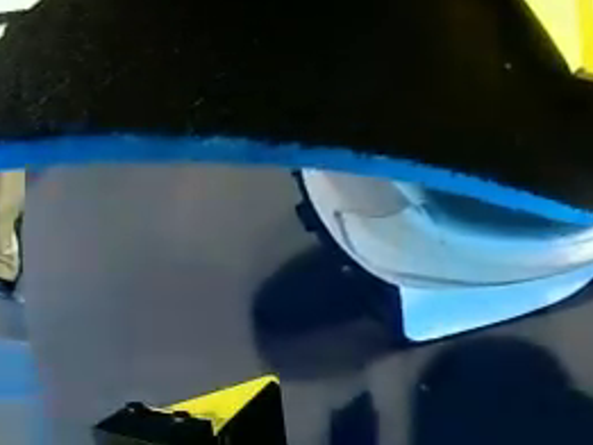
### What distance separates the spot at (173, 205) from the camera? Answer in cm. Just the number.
26.3

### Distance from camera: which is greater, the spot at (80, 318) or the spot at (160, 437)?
spot at (80, 318)

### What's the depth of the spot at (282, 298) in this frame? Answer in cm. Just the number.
22.4

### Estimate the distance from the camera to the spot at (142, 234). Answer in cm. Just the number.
26.7

